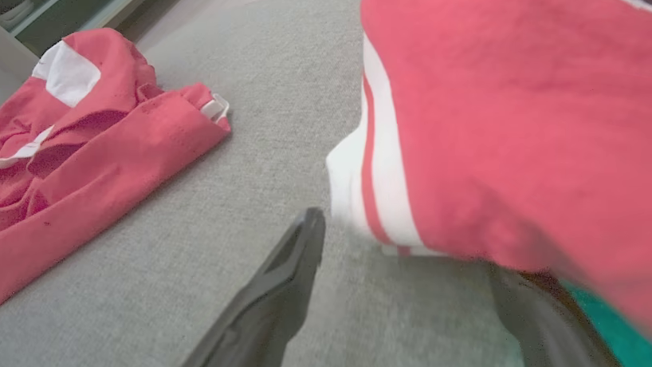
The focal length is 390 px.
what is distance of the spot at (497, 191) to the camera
7.0 cm
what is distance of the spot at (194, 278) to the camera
15.5 cm
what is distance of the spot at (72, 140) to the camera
23.1 cm
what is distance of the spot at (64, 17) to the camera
192.1 cm
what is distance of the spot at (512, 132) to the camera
7.7 cm
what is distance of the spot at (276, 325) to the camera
8.0 cm
